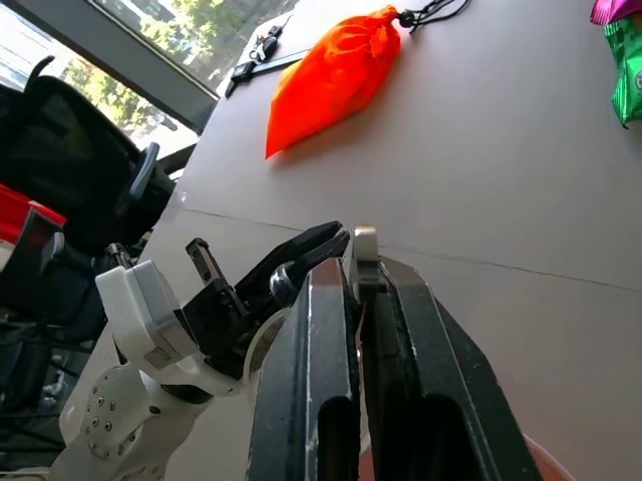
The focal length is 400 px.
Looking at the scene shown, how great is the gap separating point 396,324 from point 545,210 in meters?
0.236

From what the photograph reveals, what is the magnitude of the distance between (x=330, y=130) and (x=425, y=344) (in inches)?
16.46

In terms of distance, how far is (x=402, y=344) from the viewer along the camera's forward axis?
66mm

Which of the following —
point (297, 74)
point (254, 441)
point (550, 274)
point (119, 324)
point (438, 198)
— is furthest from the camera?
point (297, 74)

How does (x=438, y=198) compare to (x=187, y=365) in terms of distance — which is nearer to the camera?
(x=187, y=365)

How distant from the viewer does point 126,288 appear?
7.38 inches

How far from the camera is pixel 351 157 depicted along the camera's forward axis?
1.360ft

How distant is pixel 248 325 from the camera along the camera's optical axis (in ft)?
0.676

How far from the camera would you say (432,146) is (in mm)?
344

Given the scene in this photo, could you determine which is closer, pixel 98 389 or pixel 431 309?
pixel 431 309

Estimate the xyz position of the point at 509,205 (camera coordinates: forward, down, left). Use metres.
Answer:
(0.277, -0.026, -0.134)

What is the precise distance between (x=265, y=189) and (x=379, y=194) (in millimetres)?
181

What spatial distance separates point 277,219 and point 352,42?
203 mm

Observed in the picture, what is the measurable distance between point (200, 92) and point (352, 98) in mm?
708

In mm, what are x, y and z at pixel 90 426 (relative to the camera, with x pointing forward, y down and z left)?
(248, 116, 144)

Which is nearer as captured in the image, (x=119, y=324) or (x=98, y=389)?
(x=119, y=324)

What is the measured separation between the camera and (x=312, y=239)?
0.736ft

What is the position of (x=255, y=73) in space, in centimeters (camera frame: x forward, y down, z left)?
(69.7, -30.1, 11.0)

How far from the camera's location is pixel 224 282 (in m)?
0.215

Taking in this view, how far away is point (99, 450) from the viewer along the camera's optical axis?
241 millimetres

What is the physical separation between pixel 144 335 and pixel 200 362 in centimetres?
3.8

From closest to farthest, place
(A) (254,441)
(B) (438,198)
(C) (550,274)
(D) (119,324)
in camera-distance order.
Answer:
(A) (254,441), (D) (119,324), (C) (550,274), (B) (438,198)

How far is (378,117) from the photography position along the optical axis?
0.411 metres
